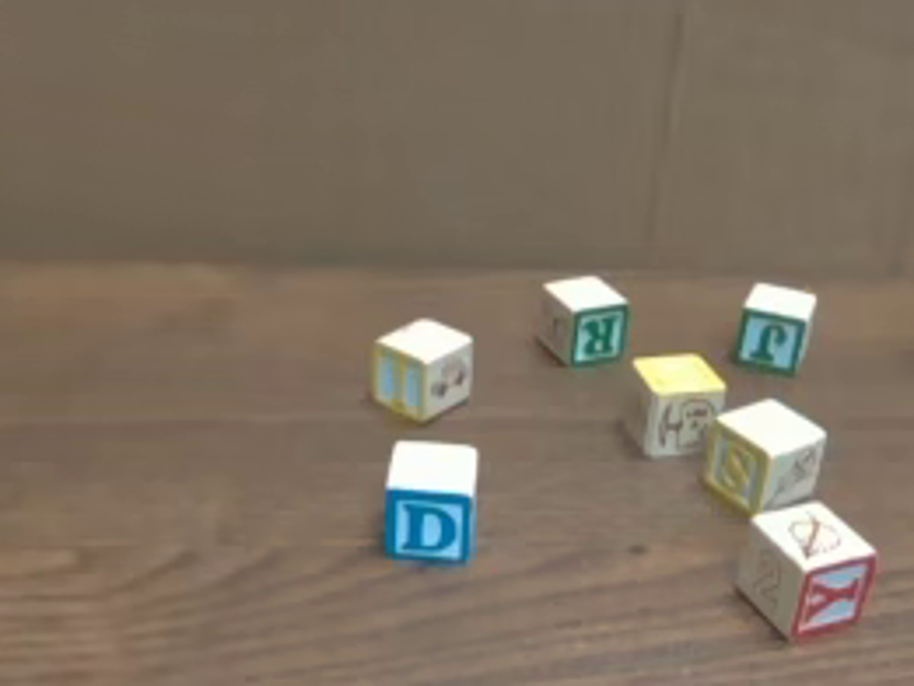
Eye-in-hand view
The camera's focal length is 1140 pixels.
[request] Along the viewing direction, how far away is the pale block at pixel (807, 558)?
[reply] I'd say 35.7 cm.
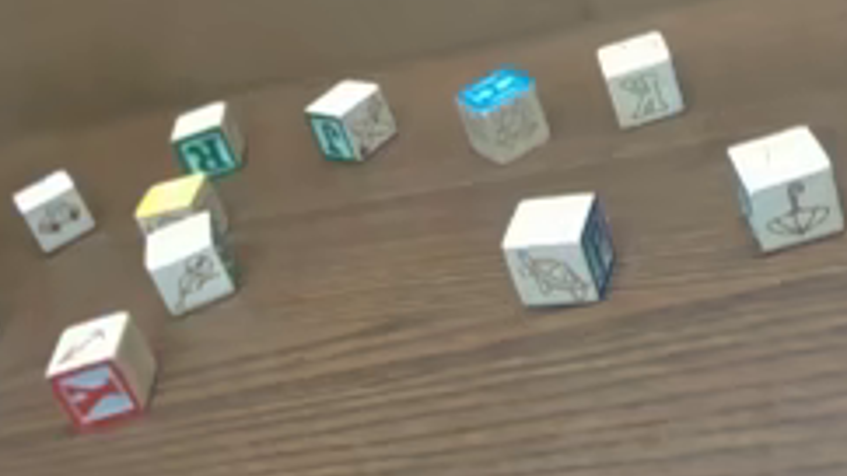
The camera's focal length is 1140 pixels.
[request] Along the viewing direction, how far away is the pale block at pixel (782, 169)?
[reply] I'd say 39.5 cm.
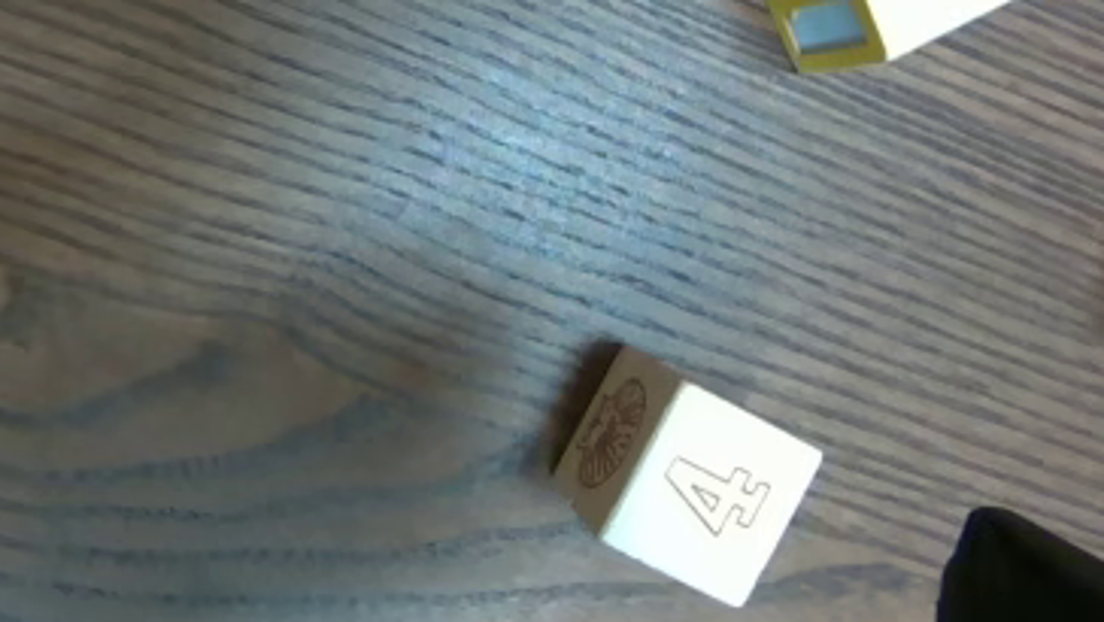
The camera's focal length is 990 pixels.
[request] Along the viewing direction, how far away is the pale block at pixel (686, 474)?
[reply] I'd say 16.2 cm.
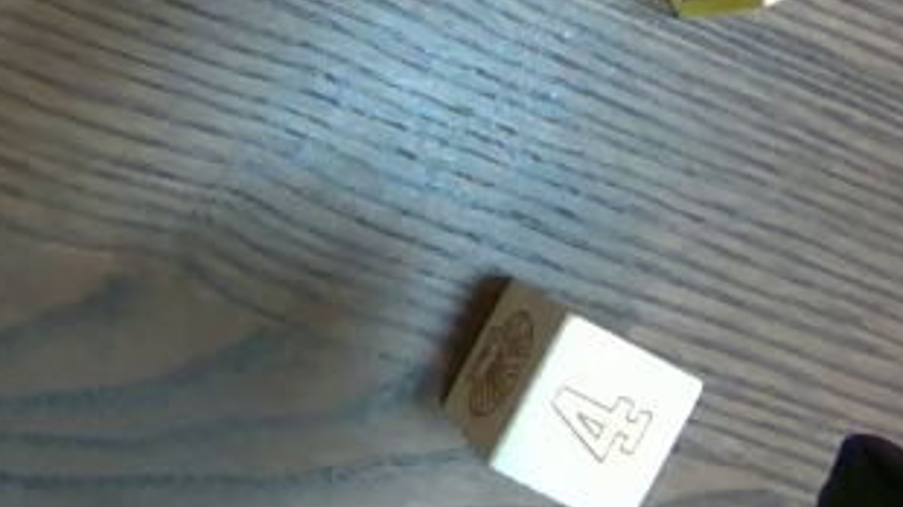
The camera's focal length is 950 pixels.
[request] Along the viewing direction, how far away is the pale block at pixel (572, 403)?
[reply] I'd say 16.2 cm.
